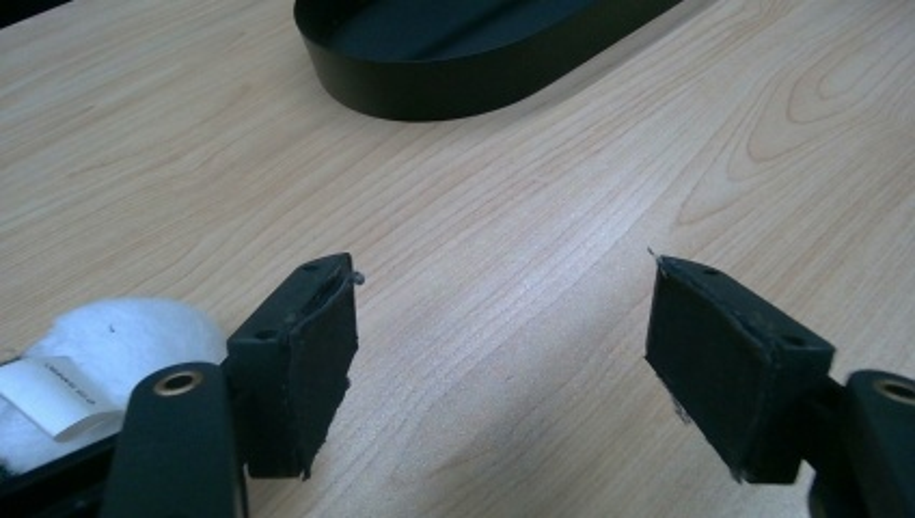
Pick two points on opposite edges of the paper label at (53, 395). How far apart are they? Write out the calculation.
Physical size ≈ 1.9 cm
Edges: (16, 361), (88, 427)
Apparent size = √((88 - 16)² + (427 - 361)²) = 98 px
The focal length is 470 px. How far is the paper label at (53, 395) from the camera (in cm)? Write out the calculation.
Distance = focal length · physical size / apparent size = 470 · 1.9 / 98 = 9.1 cm
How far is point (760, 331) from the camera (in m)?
0.07
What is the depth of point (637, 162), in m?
0.19
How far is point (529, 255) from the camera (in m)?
0.17
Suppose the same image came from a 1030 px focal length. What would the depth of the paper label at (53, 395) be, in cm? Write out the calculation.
Distance = focal length · physical size / apparent size = 1030 · 1.9 / 98 = 20.0 cm
